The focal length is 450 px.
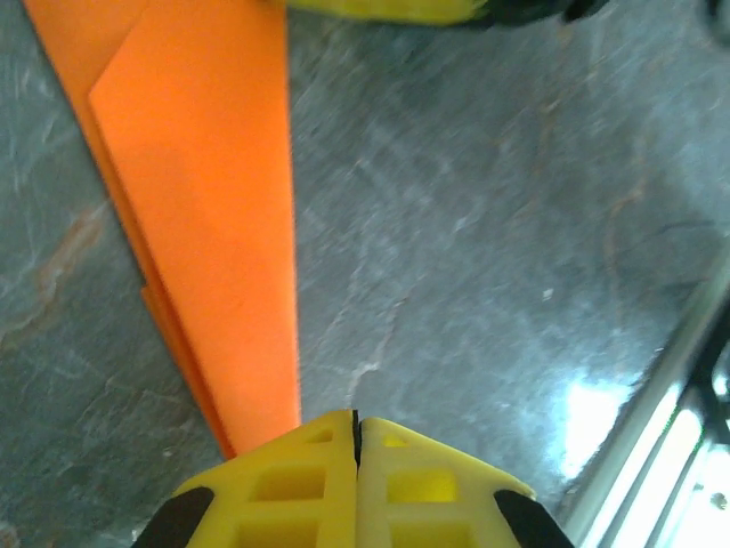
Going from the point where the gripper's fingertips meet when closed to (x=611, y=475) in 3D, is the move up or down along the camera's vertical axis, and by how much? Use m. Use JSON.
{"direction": "down", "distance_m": 0.059}

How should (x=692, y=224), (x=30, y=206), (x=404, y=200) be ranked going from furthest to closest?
1. (x=692, y=224)
2. (x=404, y=200)
3. (x=30, y=206)

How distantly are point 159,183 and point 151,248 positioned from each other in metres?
0.02

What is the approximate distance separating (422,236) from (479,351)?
49 mm

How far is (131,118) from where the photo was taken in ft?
0.35

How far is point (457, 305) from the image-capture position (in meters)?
0.16

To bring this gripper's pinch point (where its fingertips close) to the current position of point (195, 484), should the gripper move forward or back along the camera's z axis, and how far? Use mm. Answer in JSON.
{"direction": "back", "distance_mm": 26}

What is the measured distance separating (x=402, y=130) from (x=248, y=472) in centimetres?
12.2

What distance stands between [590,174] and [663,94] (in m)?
0.10

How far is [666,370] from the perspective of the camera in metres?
0.24

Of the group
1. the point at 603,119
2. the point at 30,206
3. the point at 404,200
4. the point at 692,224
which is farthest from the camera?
the point at 692,224

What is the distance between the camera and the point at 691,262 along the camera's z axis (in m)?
0.27

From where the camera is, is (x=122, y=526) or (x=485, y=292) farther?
(x=485, y=292)

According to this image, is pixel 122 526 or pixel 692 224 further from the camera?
pixel 692 224

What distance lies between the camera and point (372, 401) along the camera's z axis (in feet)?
0.46

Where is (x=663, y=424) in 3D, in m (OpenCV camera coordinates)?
(0.161, 0.079, 0.236)

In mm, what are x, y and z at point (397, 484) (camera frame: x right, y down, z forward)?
(6, 33, 70)

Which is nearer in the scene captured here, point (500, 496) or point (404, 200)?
point (500, 496)

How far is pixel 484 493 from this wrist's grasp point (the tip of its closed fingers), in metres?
0.04

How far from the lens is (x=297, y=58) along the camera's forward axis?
135 mm

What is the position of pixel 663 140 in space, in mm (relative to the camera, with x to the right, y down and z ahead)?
(177, -78, 259)

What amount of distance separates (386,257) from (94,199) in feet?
0.28

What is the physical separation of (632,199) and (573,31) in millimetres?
90

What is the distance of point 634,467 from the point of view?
21.9 cm

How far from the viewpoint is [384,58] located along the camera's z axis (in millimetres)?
154

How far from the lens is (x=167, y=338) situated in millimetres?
110

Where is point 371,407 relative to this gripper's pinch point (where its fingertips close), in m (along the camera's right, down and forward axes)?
(0.003, 0.007, 0.047)
